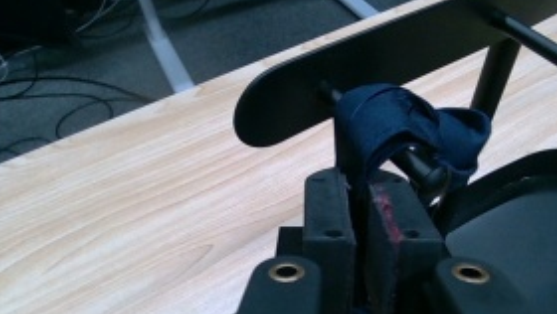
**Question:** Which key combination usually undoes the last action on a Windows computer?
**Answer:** Ctrl+Z

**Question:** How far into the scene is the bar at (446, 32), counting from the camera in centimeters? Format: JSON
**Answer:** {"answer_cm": 12.7}

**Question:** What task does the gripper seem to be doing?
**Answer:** Handling cloth on a black rack

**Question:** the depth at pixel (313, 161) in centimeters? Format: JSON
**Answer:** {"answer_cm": 34.7}

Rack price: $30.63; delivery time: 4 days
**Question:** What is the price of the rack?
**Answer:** $30.63

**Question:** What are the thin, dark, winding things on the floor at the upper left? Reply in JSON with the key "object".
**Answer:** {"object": "cables"}

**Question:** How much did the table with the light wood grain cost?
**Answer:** Can't tell from the photo

